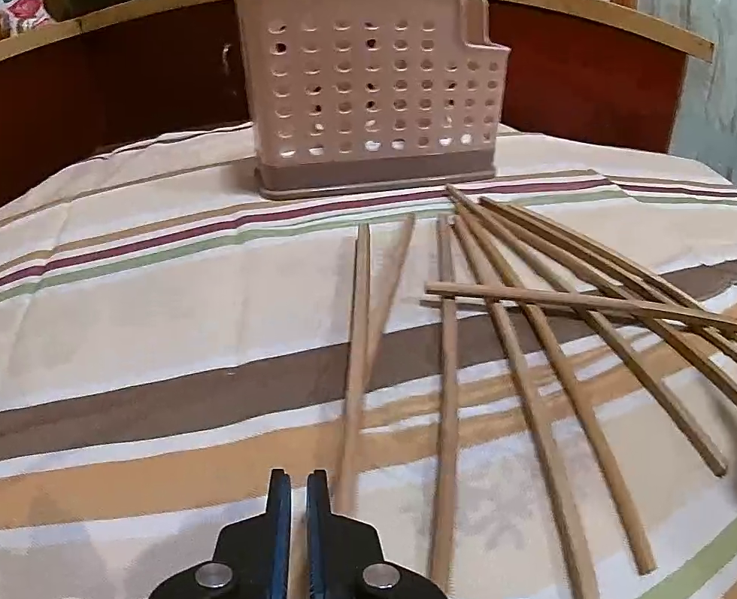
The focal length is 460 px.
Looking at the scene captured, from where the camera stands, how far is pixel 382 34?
255mm

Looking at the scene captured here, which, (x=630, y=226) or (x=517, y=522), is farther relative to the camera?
(x=630, y=226)

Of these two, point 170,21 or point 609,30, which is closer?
point 609,30

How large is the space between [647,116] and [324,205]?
64.7 centimetres

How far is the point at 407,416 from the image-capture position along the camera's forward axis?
0.544ft

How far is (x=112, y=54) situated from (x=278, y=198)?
0.73 meters

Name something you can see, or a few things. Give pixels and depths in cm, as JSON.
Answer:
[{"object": "perforated utensil holder", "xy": [373, 95], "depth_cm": 27.9}]

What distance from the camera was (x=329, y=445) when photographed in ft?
0.51

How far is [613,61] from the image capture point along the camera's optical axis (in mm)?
590

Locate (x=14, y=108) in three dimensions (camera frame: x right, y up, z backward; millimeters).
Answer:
(-576, 361, -575)

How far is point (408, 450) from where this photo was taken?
15.4cm

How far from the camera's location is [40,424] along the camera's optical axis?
0.494 ft

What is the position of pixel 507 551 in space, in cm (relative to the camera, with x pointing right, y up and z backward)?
(4.6, -7.6, -12.5)

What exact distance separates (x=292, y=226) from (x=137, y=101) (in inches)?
29.28

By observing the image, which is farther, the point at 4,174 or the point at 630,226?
the point at 4,174

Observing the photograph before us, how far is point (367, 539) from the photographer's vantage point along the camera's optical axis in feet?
0.29

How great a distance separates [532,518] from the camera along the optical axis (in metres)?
0.13

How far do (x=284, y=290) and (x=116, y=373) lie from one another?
3.51 inches
